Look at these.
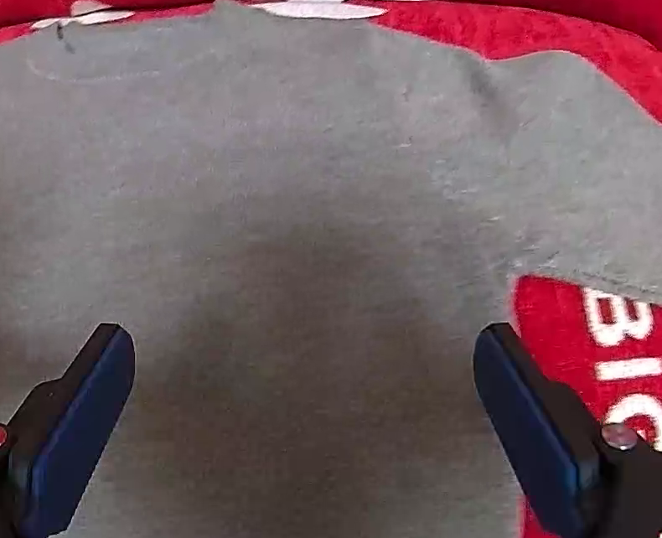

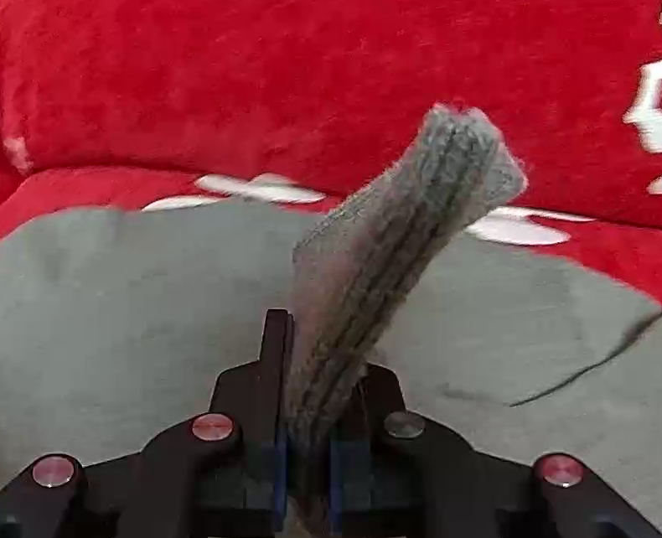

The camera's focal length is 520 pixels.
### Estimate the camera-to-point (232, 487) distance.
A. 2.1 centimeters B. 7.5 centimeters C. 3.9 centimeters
B.

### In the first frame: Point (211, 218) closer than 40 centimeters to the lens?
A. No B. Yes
B.

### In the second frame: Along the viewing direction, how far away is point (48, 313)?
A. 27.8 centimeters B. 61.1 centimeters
A.

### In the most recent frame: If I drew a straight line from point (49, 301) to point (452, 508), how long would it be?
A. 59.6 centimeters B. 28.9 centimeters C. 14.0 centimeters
B.

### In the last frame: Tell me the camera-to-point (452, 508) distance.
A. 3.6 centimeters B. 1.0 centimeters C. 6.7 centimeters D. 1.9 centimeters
C.

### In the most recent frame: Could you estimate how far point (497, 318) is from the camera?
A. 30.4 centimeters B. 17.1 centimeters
A.

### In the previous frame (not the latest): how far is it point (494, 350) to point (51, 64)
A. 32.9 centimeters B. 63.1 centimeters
A.

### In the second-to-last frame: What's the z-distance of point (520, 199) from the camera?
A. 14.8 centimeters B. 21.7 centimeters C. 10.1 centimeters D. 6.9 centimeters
B.

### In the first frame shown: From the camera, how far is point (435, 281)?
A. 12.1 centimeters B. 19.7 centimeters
B.

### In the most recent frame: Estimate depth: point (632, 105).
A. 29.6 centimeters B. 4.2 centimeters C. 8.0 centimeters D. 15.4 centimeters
A.

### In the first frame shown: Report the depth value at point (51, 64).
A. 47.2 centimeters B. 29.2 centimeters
B.

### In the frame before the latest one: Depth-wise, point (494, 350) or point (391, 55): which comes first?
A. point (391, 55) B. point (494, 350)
B.

